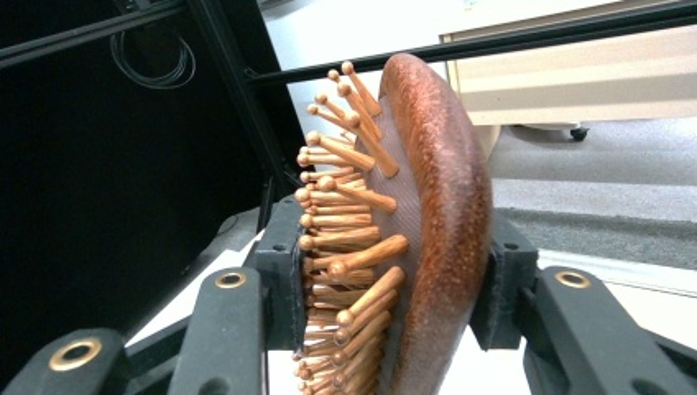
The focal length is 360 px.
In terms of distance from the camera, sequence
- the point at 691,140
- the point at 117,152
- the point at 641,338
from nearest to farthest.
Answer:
the point at 641,338, the point at 117,152, the point at 691,140

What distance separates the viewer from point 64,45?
992 mm

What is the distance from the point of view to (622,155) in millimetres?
1465

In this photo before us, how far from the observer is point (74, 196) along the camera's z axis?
110.9 centimetres

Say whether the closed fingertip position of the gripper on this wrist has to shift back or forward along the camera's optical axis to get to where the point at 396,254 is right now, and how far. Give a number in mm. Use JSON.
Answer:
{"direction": "back", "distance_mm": 30}

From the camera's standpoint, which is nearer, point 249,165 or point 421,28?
point 421,28

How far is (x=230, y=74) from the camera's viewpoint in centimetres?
131.8

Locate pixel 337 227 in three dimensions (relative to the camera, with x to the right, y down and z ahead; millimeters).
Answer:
(-3, 8, 95)

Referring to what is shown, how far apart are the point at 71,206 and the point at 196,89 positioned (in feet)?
1.94

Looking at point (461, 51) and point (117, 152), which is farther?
point (117, 152)

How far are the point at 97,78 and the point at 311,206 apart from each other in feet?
4.38

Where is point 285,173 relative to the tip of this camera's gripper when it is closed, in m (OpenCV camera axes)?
(-0.277, -0.107, 1.427)

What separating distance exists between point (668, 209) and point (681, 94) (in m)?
0.40

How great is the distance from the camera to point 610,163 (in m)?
1.44

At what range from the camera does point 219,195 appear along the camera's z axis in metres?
1.54

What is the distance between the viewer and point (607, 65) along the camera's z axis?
1037mm

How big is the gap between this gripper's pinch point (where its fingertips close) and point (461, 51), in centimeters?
92.3

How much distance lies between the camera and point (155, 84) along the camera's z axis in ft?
4.10

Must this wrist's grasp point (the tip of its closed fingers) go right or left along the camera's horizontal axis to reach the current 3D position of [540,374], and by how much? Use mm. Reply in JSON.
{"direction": "right", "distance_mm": 31}

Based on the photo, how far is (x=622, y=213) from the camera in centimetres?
122.3

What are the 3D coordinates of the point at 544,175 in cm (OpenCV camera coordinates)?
(83.6, -9.2, 150.8)

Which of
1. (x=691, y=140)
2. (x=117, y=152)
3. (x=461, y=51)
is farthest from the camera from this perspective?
(x=691, y=140)

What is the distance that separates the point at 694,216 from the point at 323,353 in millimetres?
1525

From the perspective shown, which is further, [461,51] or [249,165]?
[249,165]

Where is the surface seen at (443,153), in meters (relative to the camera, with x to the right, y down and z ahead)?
(0.019, -0.008, 0.069)

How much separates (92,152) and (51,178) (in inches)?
5.34

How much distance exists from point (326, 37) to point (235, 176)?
0.71 metres
